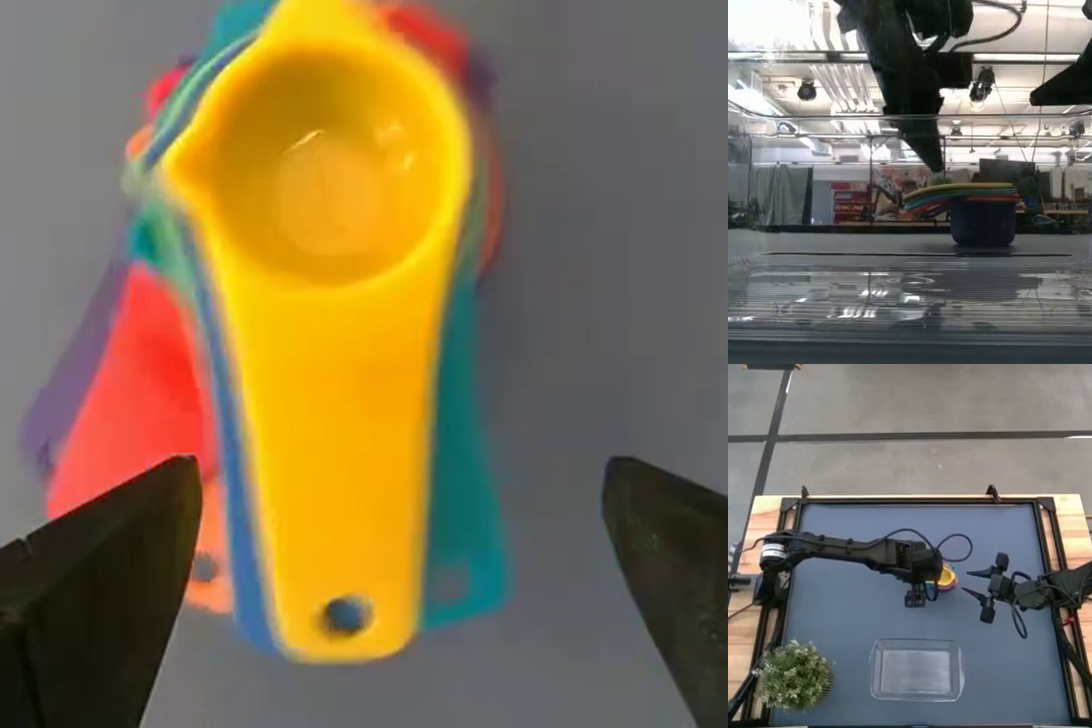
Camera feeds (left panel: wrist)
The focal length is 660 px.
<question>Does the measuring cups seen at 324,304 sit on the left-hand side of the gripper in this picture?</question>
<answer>Yep</answer>
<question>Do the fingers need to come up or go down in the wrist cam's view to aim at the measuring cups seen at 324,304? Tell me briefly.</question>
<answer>Shift up.</answer>
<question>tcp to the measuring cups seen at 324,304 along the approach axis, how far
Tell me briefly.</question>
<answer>About 1.0 cm along the axis.</answer>
